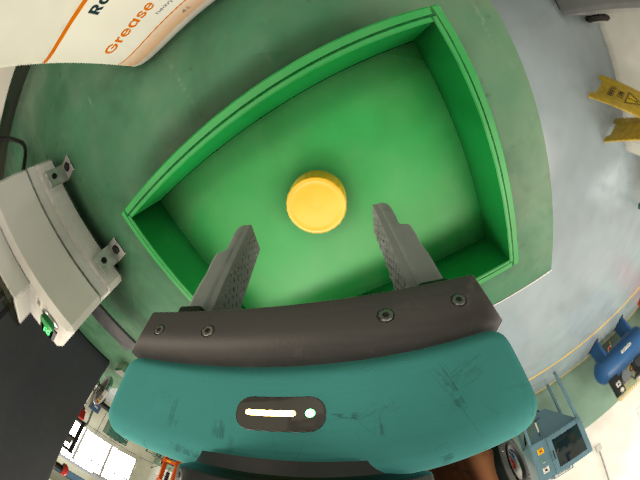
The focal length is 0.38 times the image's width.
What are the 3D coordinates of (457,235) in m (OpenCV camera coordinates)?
(0.134, -0.004, 0.211)

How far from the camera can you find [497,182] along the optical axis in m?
0.142

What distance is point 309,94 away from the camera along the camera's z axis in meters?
0.163

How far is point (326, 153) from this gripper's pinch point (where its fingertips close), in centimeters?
7.0

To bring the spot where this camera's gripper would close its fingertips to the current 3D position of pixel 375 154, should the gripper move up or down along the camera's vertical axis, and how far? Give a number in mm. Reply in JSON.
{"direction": "up", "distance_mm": 61}

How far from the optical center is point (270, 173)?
0.195m

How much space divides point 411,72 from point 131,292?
0.439 m

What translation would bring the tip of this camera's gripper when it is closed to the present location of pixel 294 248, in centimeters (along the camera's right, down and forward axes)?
(-2.0, 1.6, 7.5)

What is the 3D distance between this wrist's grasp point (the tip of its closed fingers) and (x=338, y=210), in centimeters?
3.9

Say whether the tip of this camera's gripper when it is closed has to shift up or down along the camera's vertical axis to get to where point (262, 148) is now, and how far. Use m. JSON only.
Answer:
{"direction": "up", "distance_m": 0.067}

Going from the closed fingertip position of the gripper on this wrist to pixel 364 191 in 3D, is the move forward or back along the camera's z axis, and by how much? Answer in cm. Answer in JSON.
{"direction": "forward", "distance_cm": 4.5}

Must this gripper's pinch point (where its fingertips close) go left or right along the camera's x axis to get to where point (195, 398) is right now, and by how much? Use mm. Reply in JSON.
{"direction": "left", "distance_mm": 25}

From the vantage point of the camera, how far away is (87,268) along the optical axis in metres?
0.206

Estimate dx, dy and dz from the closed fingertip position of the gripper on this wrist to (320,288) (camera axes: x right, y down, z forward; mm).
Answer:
(5, 58, 95)

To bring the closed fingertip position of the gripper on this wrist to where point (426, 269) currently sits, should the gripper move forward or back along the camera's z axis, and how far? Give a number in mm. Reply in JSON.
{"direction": "back", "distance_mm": 66}

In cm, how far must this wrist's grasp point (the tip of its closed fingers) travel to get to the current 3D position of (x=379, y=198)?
7.7

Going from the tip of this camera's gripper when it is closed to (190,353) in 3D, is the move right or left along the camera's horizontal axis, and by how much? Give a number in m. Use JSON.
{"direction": "left", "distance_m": 0.032}

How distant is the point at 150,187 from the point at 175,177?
0.023 metres

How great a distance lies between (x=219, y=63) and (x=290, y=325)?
0.209 m

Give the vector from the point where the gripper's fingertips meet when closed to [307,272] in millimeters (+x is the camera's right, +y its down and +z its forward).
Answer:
(-8, 40, 87)
